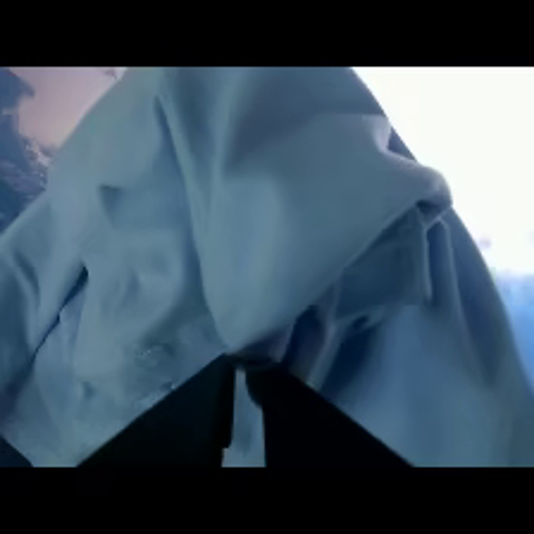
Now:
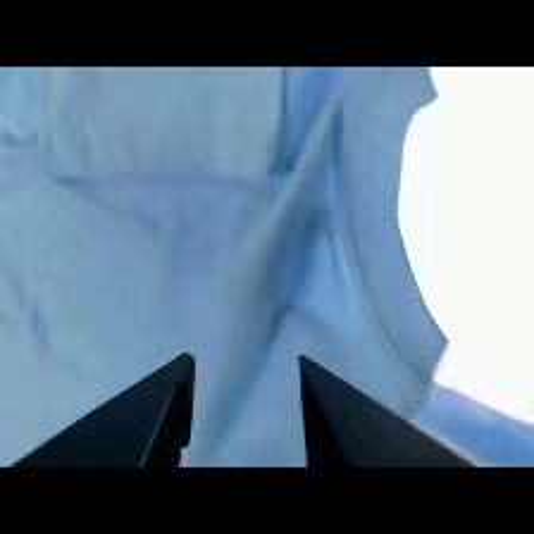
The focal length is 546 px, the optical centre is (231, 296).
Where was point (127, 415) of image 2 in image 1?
on the gripper
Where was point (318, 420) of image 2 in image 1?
on the gripper
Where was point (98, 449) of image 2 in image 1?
on the gripper
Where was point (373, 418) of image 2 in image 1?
on the gripper
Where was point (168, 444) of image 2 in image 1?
on the gripper
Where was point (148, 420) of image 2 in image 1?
on the gripper
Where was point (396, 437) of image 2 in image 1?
on the gripper
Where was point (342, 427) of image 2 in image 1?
on the gripper
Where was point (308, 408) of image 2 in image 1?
on the gripper
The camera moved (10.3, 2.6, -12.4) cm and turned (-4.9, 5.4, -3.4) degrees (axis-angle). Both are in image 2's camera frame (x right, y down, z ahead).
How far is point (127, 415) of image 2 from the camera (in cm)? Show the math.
In image 1: it moves with the camera, so can't triangulate
Estimated depth ≈ 11.9 cm
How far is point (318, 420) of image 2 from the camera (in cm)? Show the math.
In image 1: it moves with the camera, so can't triangulate
Estimated depth ≈ 13.6 cm
